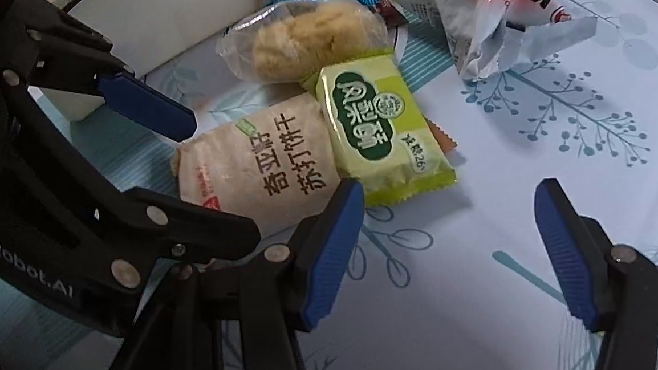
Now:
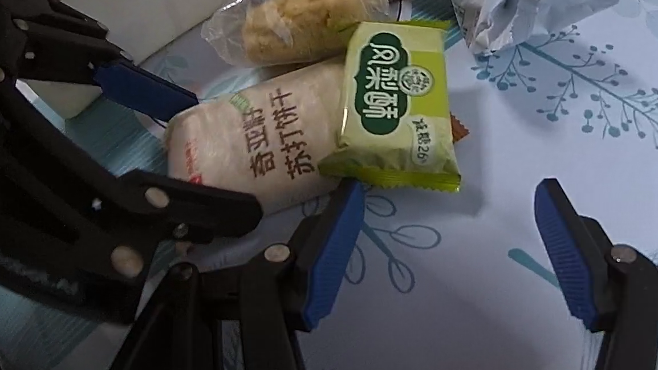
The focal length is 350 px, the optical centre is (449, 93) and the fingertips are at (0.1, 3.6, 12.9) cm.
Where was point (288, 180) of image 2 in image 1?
[302, 196]
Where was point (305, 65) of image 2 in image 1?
[309, 86]
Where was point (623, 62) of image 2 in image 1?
[599, 88]
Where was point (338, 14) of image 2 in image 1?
[343, 40]
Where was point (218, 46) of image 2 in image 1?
[230, 61]
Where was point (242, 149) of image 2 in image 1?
[254, 171]
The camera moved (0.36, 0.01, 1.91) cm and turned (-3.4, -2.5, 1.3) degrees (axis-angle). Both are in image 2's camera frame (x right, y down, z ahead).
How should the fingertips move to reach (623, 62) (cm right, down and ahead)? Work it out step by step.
In image 1: (599, 88)
Lens distortion: too large to triangulate
Estimated depth ~ 18.9 cm
Right of the camera ~ 10.4 cm
Down from the camera ~ -1.8 cm
From the fingertips = (right, down, depth) - fingertips = (10.4, -1.8, 18.9) - (0.1, 3.6, 12.9) = (10.3, -5.4, 6.0) cm
Between the fingers? no
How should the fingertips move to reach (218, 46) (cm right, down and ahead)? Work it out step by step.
In image 1: (230, 61)
Lens distortion: too large to triangulate
Estimated depth ~ 13.7 cm
Right of the camera ~ -10.8 cm
Down from the camera ~ -2.2 cm
From the fingertips = (right, down, depth) - fingertips = (-10.8, -2.2, 13.7) - (0.1, 3.6, 12.9) = (-10.9, -5.8, 0.8) cm
Between the fingers? no
